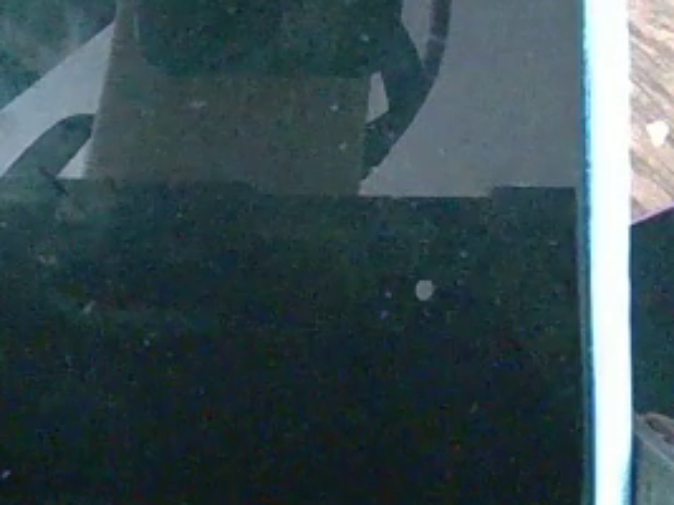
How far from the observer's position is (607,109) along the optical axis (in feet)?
0.276

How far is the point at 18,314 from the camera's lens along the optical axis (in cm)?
8.4

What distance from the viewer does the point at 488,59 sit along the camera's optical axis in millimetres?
82

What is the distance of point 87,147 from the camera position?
0.264 ft

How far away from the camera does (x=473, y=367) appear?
0.090 metres

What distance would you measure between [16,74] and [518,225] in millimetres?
44

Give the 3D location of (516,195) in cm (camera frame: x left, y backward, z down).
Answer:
(-1.5, -8.6, -0.5)

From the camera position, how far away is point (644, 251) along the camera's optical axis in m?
0.254

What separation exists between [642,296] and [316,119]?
0.186m

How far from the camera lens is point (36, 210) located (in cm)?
8.2

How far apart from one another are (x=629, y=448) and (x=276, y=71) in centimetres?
4.5

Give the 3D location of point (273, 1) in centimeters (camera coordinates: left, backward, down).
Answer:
(0.5, -7.9, -2.0)

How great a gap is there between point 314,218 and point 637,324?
0.182 m

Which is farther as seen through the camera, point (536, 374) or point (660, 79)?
point (660, 79)

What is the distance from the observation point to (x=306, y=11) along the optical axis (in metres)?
0.079

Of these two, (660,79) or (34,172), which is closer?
(34,172)

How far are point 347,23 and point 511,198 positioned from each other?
2.0 centimetres

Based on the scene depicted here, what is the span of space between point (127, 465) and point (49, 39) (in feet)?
0.127

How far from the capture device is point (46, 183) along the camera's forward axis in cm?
8.1

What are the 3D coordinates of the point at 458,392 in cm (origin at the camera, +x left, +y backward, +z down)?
(-1.0, -9.0, 1.2)
